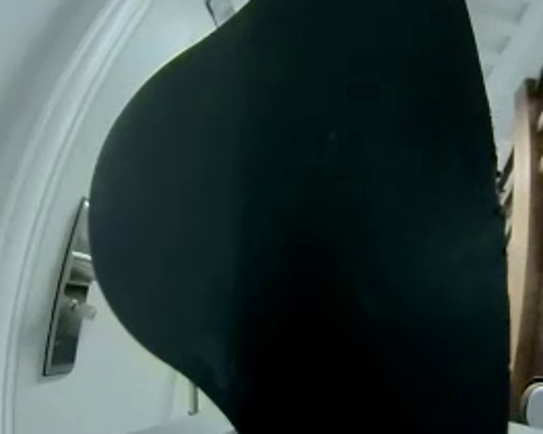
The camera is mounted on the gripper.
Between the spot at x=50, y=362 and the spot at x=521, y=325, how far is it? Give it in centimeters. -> roughly 142.7 cm
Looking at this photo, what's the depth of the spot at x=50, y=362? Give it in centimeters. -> roughly 47.7 cm
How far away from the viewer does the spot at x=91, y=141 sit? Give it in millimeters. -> roughly 539 mm
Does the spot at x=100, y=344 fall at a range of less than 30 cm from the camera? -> no
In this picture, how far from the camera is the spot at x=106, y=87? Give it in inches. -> roughly 21.2 in
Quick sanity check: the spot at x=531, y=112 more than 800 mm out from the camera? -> yes
